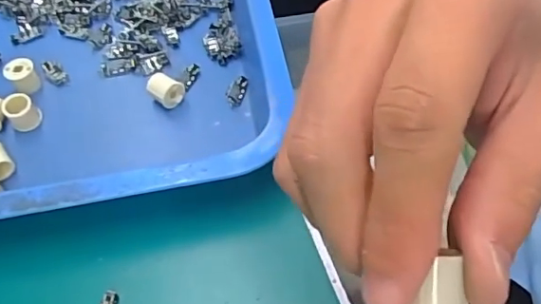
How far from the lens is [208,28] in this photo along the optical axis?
16.78 inches

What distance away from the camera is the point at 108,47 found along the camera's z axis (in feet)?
1.344

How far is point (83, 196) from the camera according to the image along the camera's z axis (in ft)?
0.987

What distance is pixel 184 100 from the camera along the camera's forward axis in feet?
1.259

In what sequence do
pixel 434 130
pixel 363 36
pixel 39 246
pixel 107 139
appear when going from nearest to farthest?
pixel 434 130, pixel 363 36, pixel 39 246, pixel 107 139

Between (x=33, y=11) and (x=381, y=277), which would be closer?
(x=381, y=277)

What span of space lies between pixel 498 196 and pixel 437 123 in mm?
33

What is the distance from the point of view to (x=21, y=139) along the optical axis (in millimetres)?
372

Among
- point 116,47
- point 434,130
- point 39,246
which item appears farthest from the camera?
point 116,47

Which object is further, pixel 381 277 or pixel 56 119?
pixel 56 119

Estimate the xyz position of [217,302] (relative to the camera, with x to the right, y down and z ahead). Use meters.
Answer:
(-0.029, 0.084, 0.300)

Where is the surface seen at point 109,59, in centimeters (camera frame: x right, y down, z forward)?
(-12.0, -7.0, 40.4)

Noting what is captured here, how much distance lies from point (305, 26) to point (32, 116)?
2.174 feet

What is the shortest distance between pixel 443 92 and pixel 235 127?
26.5 cm

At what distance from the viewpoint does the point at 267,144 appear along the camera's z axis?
0.313m

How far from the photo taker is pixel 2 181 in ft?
1.148

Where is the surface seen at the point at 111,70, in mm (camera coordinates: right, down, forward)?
(-117, -60, 400)

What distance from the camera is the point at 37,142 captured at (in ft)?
1.213

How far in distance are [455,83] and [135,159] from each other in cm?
28.1

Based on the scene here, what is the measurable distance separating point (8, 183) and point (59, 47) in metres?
0.121

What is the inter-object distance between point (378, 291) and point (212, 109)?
0.275 meters

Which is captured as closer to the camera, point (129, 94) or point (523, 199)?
point (523, 199)

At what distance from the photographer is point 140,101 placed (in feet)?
1.265
